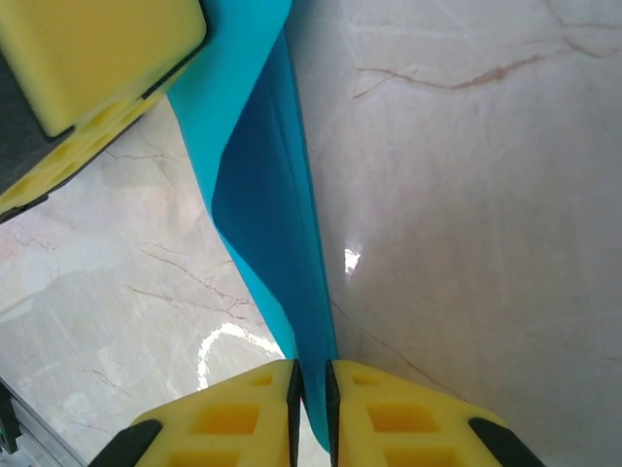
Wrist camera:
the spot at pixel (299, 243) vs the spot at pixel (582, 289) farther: The spot at pixel (299, 243)
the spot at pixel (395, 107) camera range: 0.070 meters
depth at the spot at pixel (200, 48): 0.082 meters
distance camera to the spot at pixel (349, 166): 0.079 meters
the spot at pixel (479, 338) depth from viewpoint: 0.074 meters
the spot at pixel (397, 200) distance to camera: 0.075 meters
